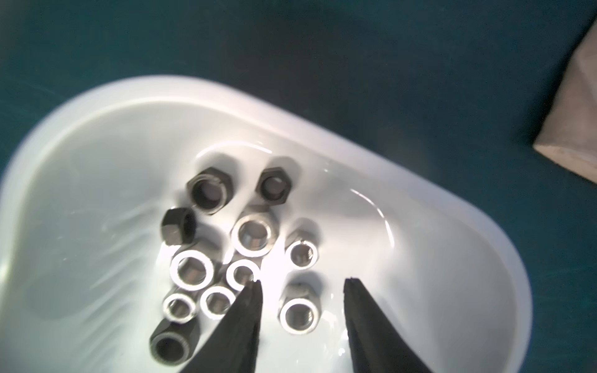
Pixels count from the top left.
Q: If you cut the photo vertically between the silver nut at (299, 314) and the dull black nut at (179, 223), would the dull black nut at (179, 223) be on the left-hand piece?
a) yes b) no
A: a) yes
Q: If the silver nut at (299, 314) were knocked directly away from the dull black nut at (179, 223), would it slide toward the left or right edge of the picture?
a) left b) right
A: b) right
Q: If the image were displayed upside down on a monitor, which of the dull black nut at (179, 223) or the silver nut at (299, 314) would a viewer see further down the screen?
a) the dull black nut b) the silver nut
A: a) the dull black nut
